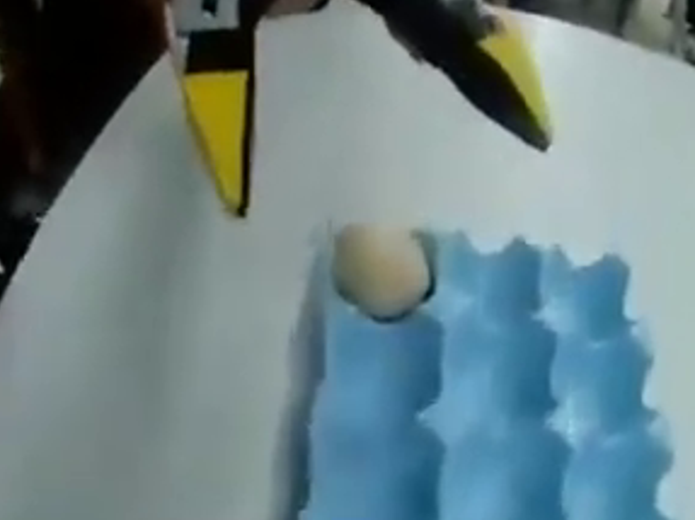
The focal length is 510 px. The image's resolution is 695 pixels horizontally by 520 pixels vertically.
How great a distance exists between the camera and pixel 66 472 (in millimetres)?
190

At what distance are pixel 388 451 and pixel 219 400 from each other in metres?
0.083

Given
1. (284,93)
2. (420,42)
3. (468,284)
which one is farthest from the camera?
(284,93)

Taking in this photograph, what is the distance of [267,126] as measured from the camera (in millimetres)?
336

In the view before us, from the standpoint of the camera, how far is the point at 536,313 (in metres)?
0.202

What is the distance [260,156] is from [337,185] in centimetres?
5.7

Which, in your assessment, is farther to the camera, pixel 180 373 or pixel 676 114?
pixel 676 114

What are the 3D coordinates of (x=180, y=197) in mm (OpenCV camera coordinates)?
(-99, -41, 295)

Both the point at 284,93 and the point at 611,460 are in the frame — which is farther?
the point at 284,93

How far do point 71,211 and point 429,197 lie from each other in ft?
0.731

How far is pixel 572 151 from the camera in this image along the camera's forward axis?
1.074ft

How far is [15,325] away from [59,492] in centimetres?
10.6

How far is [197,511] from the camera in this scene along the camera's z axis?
7.14 inches

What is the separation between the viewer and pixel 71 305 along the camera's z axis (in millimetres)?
248

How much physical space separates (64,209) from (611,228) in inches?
13.51

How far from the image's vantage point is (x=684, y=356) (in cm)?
22.6

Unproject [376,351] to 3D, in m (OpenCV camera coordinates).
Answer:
(0.012, 0.037, 0.200)

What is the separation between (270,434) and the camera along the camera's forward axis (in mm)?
203

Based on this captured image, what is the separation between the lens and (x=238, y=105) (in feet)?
0.523

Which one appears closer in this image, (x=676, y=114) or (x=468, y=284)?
(x=468, y=284)

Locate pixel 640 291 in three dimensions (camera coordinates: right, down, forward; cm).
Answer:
(16.3, 1.0, 25.2)

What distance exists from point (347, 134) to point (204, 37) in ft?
0.558

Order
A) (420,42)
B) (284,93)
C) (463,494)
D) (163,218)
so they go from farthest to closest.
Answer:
1. (284,93)
2. (163,218)
3. (420,42)
4. (463,494)
